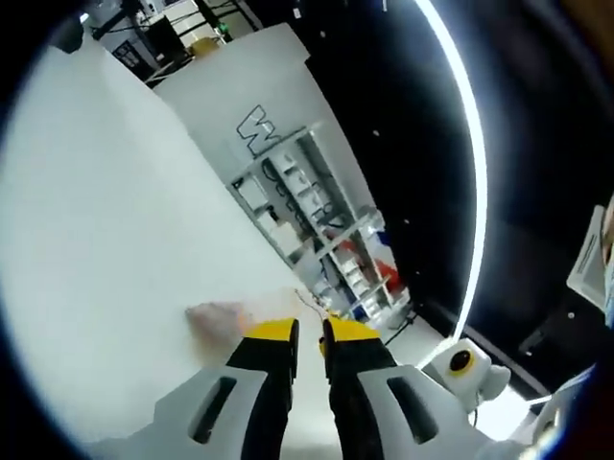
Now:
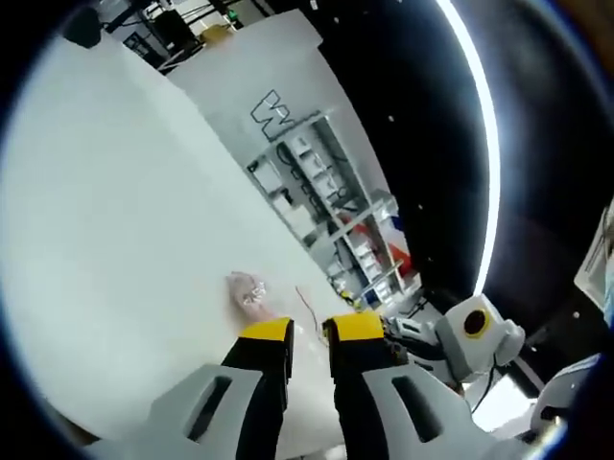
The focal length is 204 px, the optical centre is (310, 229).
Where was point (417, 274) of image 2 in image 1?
[405, 288]
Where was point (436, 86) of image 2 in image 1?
[421, 99]
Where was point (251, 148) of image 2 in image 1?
[236, 164]
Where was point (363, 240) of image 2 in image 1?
[349, 256]
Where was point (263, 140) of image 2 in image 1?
[248, 156]
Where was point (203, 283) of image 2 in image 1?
[155, 309]
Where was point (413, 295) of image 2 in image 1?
[402, 310]
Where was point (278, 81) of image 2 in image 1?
[265, 97]
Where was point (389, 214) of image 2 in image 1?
[375, 229]
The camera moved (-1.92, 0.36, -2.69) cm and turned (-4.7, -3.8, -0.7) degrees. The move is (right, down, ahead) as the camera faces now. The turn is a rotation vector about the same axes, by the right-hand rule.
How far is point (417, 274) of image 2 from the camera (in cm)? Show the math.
Same point in image 1: (405, 288)
Lens distortion: too large to triangulate
Depth ≈ 445.1 cm
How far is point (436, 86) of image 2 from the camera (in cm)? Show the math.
Same point in image 1: (421, 99)
Lens distortion: too large to triangulate
Depth ≈ 153.2 cm
